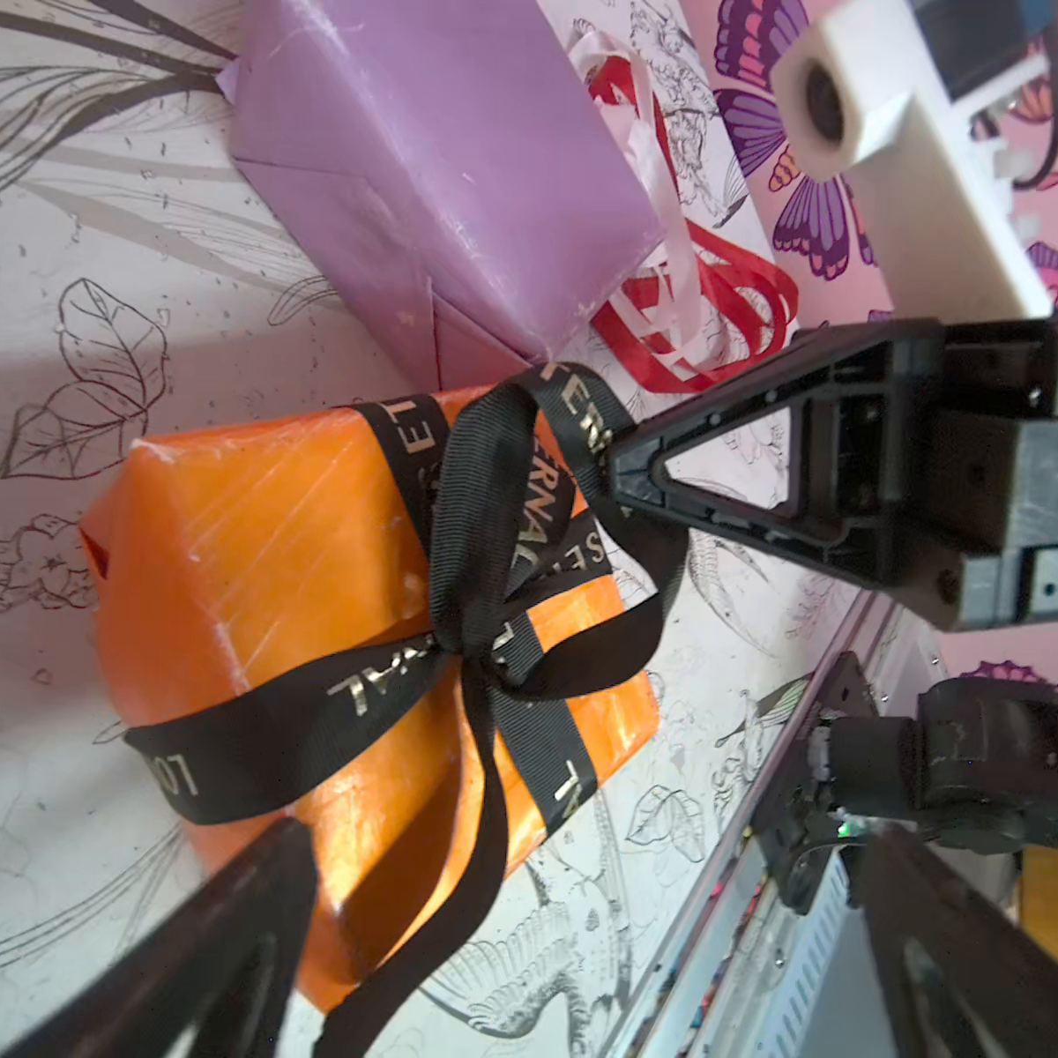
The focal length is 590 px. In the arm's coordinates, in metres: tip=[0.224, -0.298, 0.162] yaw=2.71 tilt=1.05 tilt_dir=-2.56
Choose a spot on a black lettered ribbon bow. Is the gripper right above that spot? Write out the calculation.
Black lettered ribbon bow: pixel (507, 569)
Going straight down, the gripper lands at: (391, 822)
Gap right in the picture ≈ 0.019 m
Gap up in the picture ≈ 0.059 m
Picture right, in the arm's axes = (cos(yaw), sin(yaw)) = (cos(2.71), sin(2.71)) = (-0.908, 0.418)
Picture up, in the arm's axes = (-sin(yaw), cos(yaw)) = (-0.418, -0.908)
Move = gap right × picture right + gap up × picture up = 0.019 × (-0.908, 0.418) + 0.059 × (-0.418, -0.908) = (-0.042, -0.046) m
Target = tip + move = (0.224, -0.298) + (-0.042, -0.046) = (0.182, -0.344) m
Distance to move = √((-0.042)² + (-0.046)²) = 0.062 m
Lined up (within 0.02 m)? 0.062 ≥ 0.02, so no
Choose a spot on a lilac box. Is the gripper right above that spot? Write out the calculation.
Lilac box: pixel (434, 158)
Going straight down, the gripper lands at: (391, 822)
Gap right in the picture ≈ -0.010 m, after correcting for the viewing angle (in raw pixels, the point is right of the landing spot)
Gap up in the picture ≈ 0.196 m
Picture right, in the arm's axes = (cos(yaw), sin(yaw)) = (cos(2.71), sin(2.71)) = (-0.908, 0.418)
Picture up, in the arm's axes = (-sin(yaw), cos(yaw)) = (-0.418, -0.908)
Move = gap right × picture right + gap up × picture up = -0.010 × (-0.908, 0.418) + 0.196 × (-0.418, -0.908) = (-0.073, -0.182) m
Target = tip + move = (0.224, -0.298) + (-0.073, -0.182) = (0.151, -0.480) m
Distance to move = √((-0.073)² + (-0.182)²) = 0.196 m
Lined up (within 0.02 m)? 0.196 ≥ 0.02, so no
